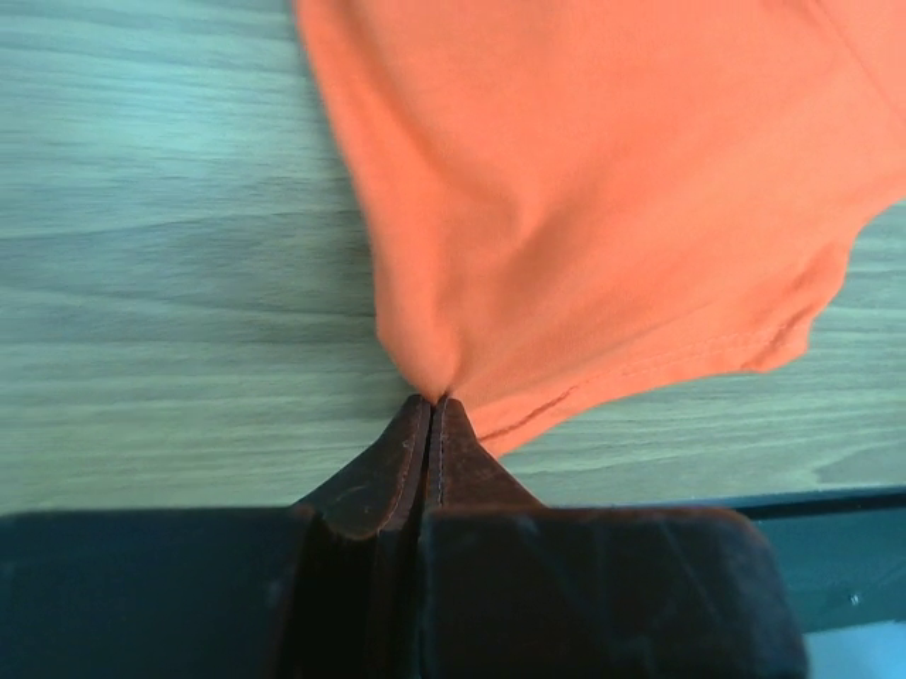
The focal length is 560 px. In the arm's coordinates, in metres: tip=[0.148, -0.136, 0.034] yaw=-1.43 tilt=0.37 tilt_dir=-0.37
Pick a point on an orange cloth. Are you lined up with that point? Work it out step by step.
Orange cloth: at (617, 197)
Where the gripper would land: (429, 384)
Offset right in the picture ≈ 0.054 m
Offset up in the picture ≈ 0.048 m
Picture right, in the arm's axes = (cos(yaw), sin(yaw)) = (cos(-1.43), sin(-1.43)) = (0.140, -0.990)
Picture up, in the arm's axes = (-sin(yaw), cos(yaw)) = (0.990, 0.140)
Move = offset right * picture right + offset up * picture up = 0.054 * (0.140, -0.990) + 0.048 * (0.990, 0.140) = (0.055, -0.047) m
Goal = tip + move = (0.148, -0.136) + (0.055, -0.047) = (0.203, -0.183) m
Length of the move = sqrt(0.055^2 + (-0.047)^2) = 0.072 m
Lined up (within 0.02 m)? 0.072 >= 0.02, so no
